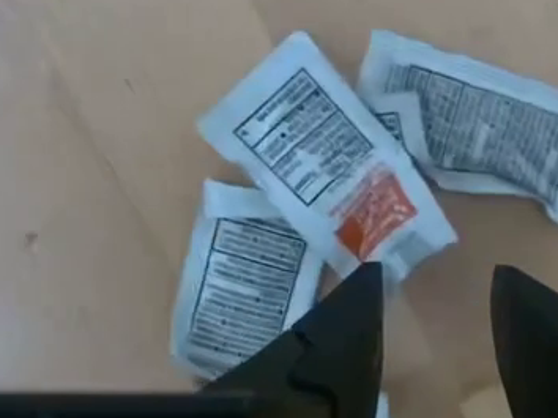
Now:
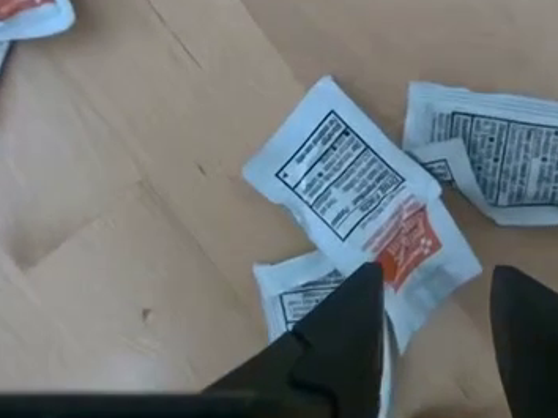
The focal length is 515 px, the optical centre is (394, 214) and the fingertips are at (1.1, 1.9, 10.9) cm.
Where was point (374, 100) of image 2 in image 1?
[331, 40]
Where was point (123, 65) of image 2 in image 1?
out of view
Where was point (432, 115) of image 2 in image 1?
[390, 66]
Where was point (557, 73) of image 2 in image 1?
[510, 43]
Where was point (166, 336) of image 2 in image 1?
[53, 269]
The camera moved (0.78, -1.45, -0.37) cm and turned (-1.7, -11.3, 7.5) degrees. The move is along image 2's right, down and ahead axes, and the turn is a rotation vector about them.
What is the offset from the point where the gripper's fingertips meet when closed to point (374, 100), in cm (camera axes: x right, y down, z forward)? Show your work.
Same point in image 1: (331, 40)
Lens distortion: small
Corrected for the turn = (331, 40) rotated by (1.7, 11.3, -7.5) degrees = (409, 28)
Shift in y = 28 − 100 = -72 px
Pixels from centre = 28 − 214 = -186 px
Depth = (focal length × move down − pixels from centre × move ahead) / shift = (515 × (-1.45) − (-186) × (-0.37)) / (-72) = (-746.75 − 68.82) / (-72) = -815.57 / (-72) = 11.3 cm
Right of the camera = (x − centre x) × depth / focal length = (374 − 394) × 11.3 / 515 = -0.4 cm
Down from the camera = (y − centre y) × depth / focal length = (100 − 214) × 11.3 / 515 = -2.5 cm
Offset = (right, down, depth) − fingertips = (-0.4, -2.5, 11.3) − (1.1, 1.9, 10.9) = (-1.5, -4.4, 0.4) cm
Between the fingers? no
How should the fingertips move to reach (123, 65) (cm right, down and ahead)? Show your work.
Same point in image 1: out of view, so can't triangulate
Depth by eye ≈ 12.1 cm
Right of the camera = (x − centre x) × depth / focal length = (123 − 394) × 12.1 / 515 = -6.4 cm
Down from the camera = (y − centre y) × depth / focal length = (65 − 214) × 12.1 / 515 = -3.5 cm
Offset = (right, down, depth) − fingertips = (-6.4, -3.5, 12.1) − (1.1, 1.9, 10.9) = (-7.5, -5.4, 1.2) cm
Between the fingers? no
